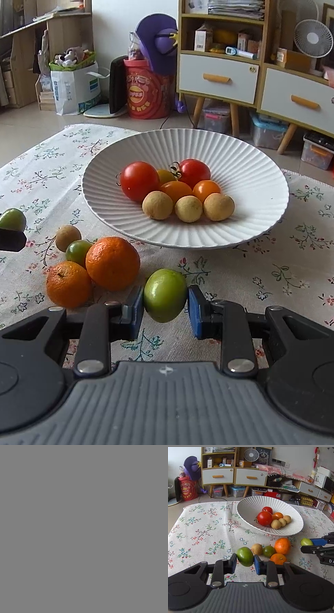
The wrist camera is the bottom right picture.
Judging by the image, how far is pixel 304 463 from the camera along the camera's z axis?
111.0cm

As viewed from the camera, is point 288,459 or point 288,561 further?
point 288,459

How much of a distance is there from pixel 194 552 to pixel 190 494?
114.0cm

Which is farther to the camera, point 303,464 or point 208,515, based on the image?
point 303,464

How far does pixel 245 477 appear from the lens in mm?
973

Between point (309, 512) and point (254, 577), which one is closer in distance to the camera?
point (254, 577)

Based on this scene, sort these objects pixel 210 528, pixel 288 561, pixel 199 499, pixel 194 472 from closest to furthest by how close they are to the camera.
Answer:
pixel 288 561, pixel 210 528, pixel 194 472, pixel 199 499

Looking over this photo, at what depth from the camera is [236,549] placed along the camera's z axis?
0.211 metres

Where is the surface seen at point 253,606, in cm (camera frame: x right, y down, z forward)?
(0.2, 4.1, 3.9)

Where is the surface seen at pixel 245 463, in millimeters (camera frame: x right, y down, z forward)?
(-43, -749, 876)

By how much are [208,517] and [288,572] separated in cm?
28.0

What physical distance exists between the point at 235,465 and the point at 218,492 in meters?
0.400

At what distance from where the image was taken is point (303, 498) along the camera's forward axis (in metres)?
1.311

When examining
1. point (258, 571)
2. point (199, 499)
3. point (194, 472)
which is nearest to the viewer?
point (258, 571)

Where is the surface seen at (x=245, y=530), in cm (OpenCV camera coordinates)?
(-1.4, 0.2, 25.3)

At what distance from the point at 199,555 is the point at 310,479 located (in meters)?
1.804

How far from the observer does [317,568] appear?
0.191 meters

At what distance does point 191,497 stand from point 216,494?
1.154 ft

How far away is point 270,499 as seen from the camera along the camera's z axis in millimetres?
347

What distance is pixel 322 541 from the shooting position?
6.74 inches

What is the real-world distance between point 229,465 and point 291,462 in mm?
961

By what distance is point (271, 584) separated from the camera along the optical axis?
0.192ft

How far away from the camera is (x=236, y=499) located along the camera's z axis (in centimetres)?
112.4
